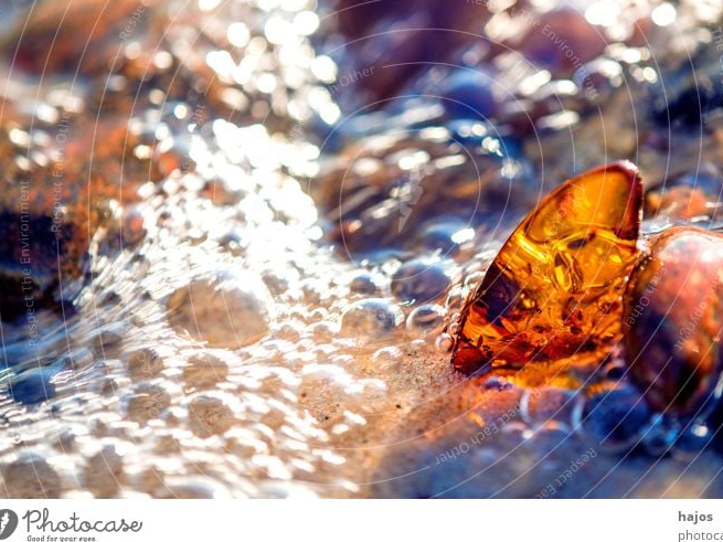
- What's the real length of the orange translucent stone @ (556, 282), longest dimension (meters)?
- Approx. 0.024 m
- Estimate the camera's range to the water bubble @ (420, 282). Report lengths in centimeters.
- Approx. 10.8 cm
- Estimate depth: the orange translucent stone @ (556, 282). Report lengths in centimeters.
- Approx. 10.3 cm
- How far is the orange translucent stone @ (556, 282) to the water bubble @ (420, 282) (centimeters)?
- Approx. 1.5 cm
